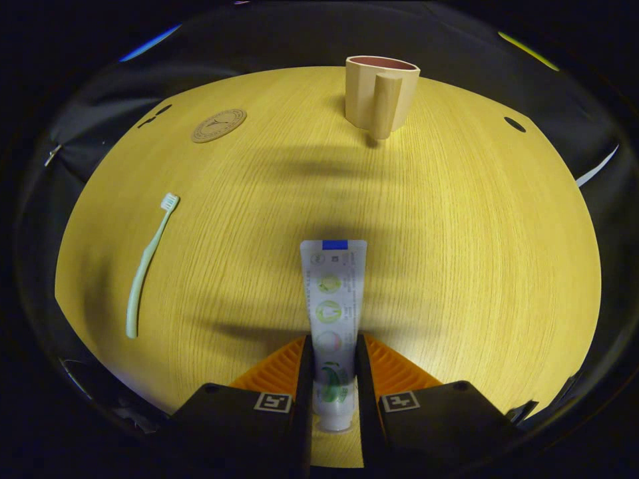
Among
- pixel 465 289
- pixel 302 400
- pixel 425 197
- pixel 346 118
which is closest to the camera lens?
pixel 302 400

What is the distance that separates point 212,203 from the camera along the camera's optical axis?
0.193m

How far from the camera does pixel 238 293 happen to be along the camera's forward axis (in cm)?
15.5

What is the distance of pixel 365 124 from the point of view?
0.691ft

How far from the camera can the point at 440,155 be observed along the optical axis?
0.195 metres

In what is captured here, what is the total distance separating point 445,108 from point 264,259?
36.9 cm

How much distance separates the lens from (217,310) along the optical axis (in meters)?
0.151

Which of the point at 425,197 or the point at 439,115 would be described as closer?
the point at 425,197

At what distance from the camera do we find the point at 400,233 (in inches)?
6.43

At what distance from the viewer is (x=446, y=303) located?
13.7cm

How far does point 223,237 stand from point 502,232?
0.871 ft

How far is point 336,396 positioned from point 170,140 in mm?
441

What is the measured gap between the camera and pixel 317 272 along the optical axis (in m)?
0.113

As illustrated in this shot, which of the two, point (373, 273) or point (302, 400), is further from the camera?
point (373, 273)

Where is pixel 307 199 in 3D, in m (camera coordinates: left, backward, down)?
(0.011, -0.183, -0.040)

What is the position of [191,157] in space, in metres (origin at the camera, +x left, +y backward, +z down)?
(0.173, -0.229, -0.126)

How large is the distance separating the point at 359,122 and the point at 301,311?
0.233m

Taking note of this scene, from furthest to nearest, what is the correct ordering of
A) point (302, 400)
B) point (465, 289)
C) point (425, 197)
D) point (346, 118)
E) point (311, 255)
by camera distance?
point (346, 118) > point (425, 197) > point (465, 289) > point (311, 255) > point (302, 400)

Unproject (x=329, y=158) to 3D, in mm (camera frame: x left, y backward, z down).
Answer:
(-9, -202, -94)

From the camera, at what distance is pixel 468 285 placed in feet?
0.458

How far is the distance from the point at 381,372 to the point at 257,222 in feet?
0.512

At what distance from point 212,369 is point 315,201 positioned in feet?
0.621
